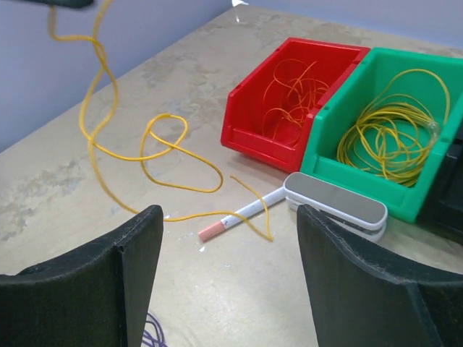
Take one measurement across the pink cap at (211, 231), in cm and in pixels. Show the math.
Real span ≈ 3.0 cm
Endpoints: (199, 238), (223, 225)
Span in the image = √((223 - 199)² + (238 - 225)²) = 27 px
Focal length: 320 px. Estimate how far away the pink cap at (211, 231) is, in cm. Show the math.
Depth = focal length × real span / span in the image = 320 × 3.0 / 27 = 35.6 cm
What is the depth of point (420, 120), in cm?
37.0
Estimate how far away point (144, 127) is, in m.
0.536
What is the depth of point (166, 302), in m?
0.323
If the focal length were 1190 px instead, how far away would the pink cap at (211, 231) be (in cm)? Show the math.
Depth = focal length × real span / span in the image = 1190 × 3.0 / 27 = 132.2 cm
